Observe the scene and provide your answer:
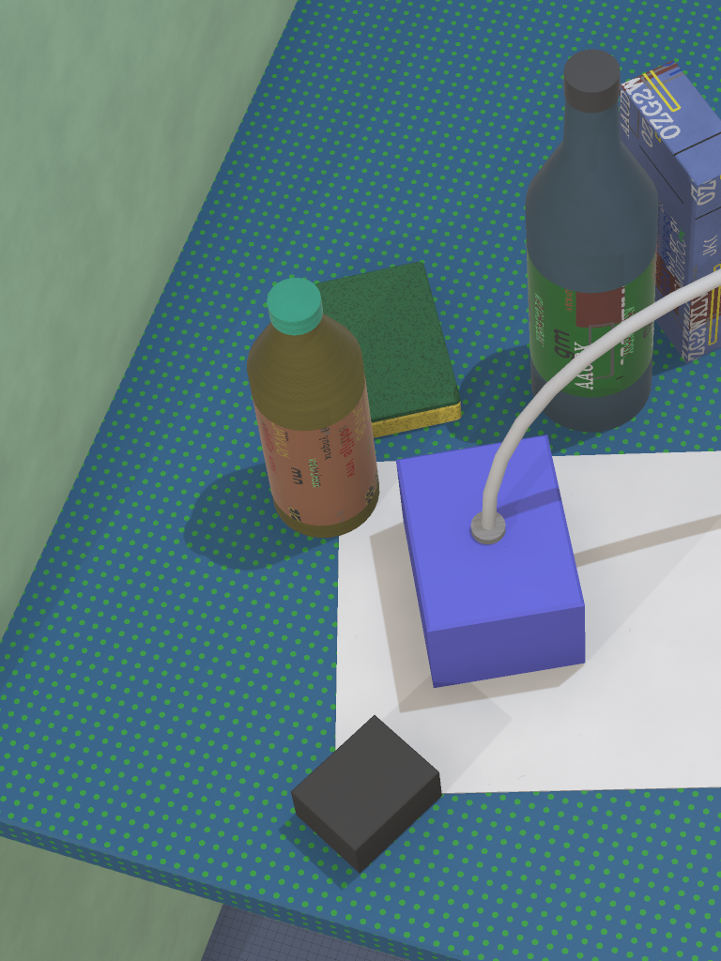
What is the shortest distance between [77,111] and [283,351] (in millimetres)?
184

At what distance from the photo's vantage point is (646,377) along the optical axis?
5.251 ft

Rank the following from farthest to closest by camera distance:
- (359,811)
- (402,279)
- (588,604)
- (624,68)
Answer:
(624,68), (402,279), (588,604), (359,811)

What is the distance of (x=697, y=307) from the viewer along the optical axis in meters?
1.589

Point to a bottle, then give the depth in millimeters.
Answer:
[313, 415], 1473 millimeters

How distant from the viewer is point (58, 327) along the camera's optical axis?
153.4 centimetres

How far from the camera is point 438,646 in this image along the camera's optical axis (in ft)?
4.876

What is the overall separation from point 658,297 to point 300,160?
27.5 centimetres

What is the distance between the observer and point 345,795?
1.463 metres

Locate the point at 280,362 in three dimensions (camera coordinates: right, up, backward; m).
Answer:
(-0.045, 0.066, -1.456)

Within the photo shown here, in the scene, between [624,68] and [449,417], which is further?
[624,68]

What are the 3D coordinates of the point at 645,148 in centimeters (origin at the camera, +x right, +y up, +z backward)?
(16.9, 19.7, -153.4)

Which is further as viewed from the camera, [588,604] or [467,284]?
[467,284]

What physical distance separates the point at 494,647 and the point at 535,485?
98mm

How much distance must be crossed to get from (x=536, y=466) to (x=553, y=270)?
11.8 centimetres

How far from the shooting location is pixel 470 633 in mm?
1479

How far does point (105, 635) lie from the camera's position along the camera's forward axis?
5.146 feet

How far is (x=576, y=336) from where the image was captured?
5.021 ft
